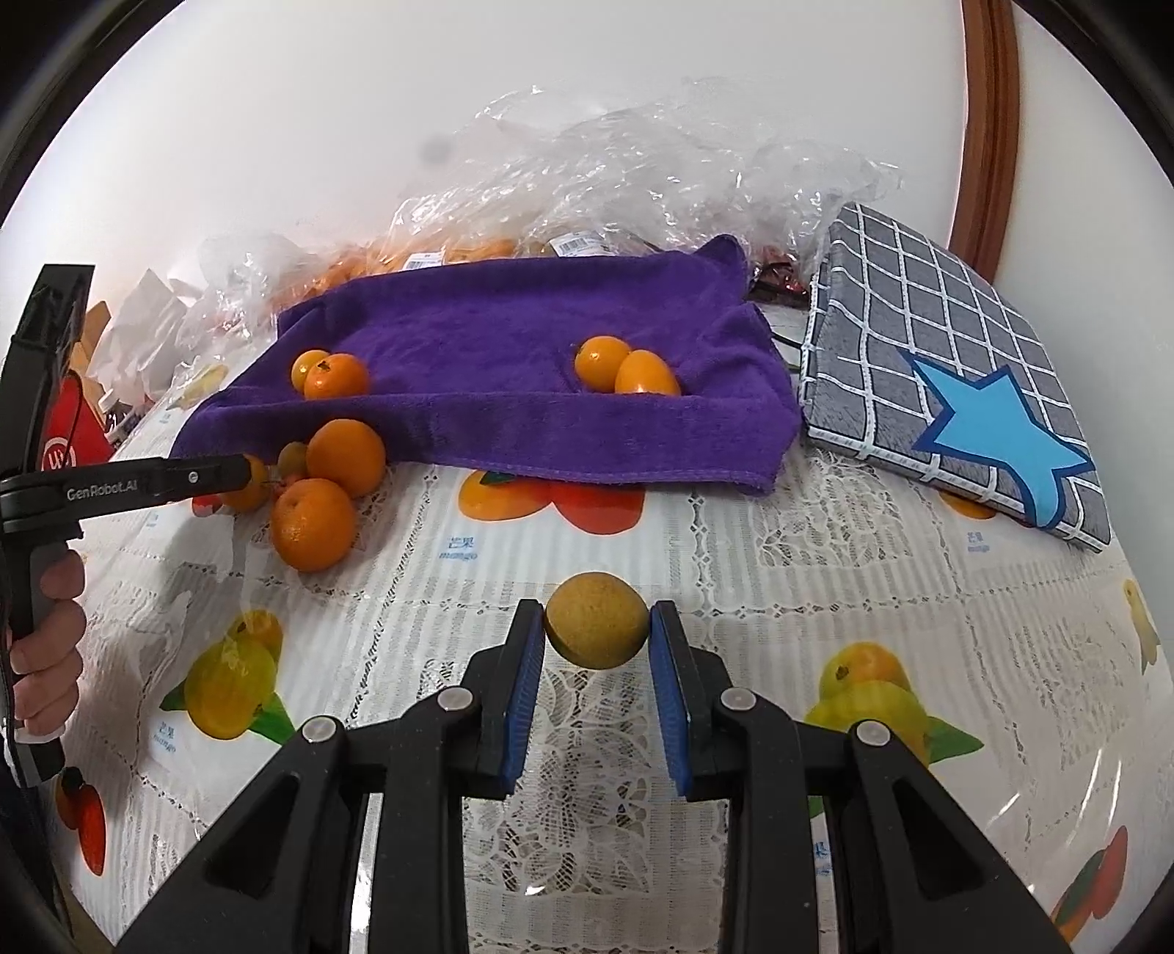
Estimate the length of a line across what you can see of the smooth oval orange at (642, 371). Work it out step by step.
True span ≈ 2.6 cm
Edges: (618, 370), (673, 373)
Apparent span = sqrt((673 - 618)^2 + (373 - 370)^2) = 55 px
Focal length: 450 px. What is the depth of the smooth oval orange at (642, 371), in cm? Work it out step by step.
Distance from the camera = focal length * true span / apparent span = 450 * 2.6 / 55 = 21.3 cm
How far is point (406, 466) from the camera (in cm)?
21.5
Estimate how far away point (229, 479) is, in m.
0.170
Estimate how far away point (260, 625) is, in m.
0.151
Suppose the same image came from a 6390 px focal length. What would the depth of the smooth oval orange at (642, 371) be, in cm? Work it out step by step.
Distance from the camera = focal length * true span / apparent span = 6390 * 2.6 / 55 = 302.1 cm
